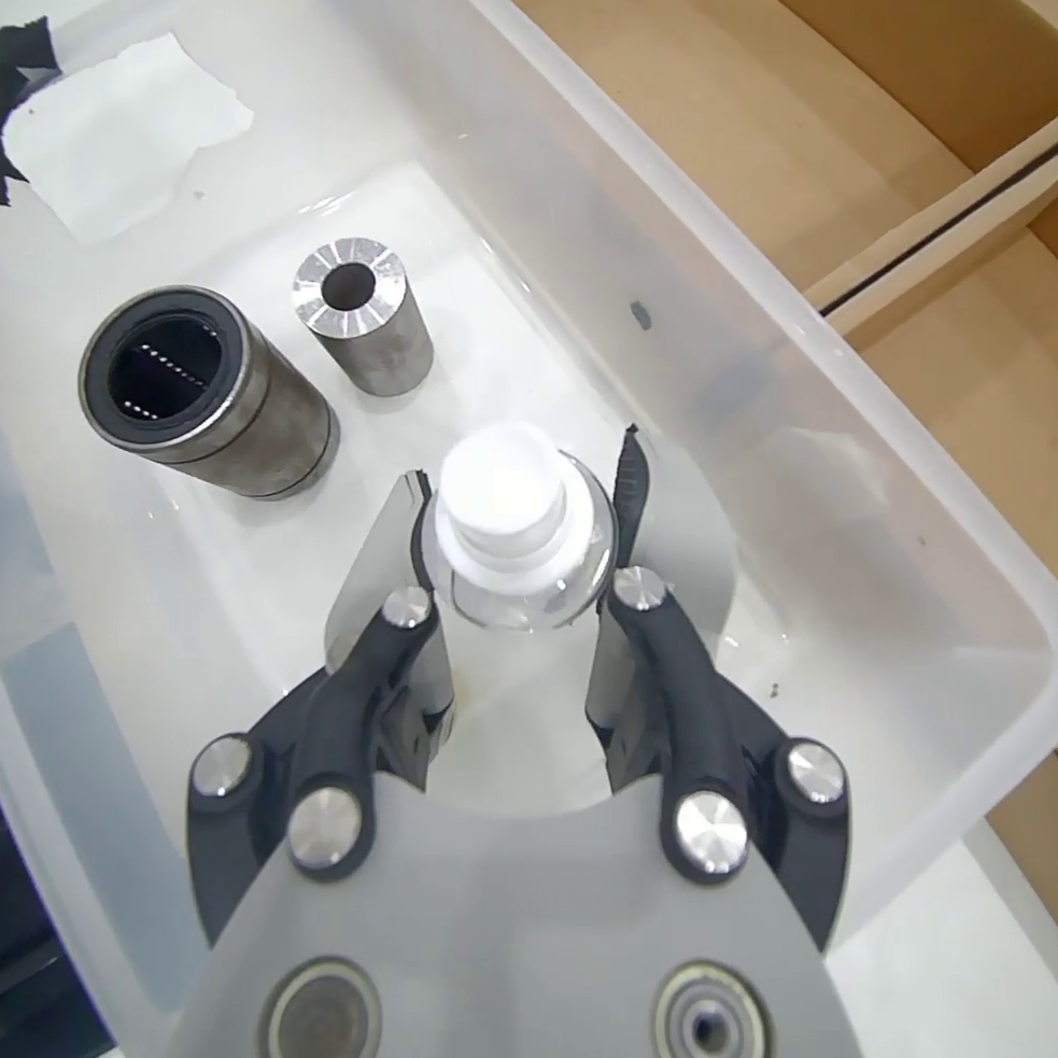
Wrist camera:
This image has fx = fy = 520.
What gripper opening do I need for the metal cylinder at pixel (183, 383) (cm)? Number only.
4.8
